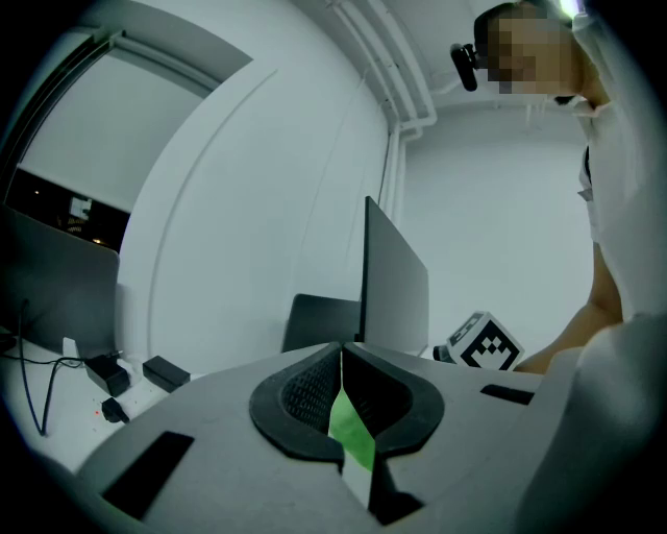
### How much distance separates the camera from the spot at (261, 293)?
It's roughly 0.495 m from the lens.

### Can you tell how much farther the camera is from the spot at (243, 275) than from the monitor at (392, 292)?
It's 0.146 m deeper.

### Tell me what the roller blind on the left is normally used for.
It is normally used to cover a window and block light or views.

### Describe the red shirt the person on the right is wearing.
The person's shirt is white, not red.

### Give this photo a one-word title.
Workspace

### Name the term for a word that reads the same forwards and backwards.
A palindrome

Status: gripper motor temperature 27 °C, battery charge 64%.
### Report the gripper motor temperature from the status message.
The gripper motor temperature is 27 °C.

